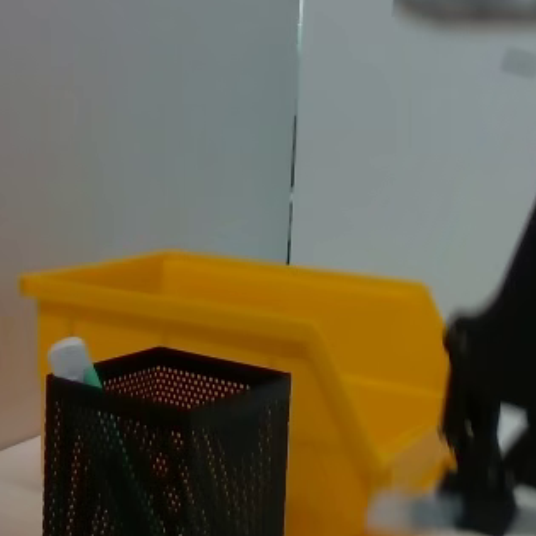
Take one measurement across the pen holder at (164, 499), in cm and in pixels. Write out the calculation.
Physical size: about 9.7 cm
Opposite edges: (43, 494), (284, 500)
Size in the image = sqrt((284 - 43)^2 + (500 - 494)^2) = 241 px
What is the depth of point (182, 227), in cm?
79.0
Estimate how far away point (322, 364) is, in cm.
47.2
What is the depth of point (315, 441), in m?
0.484
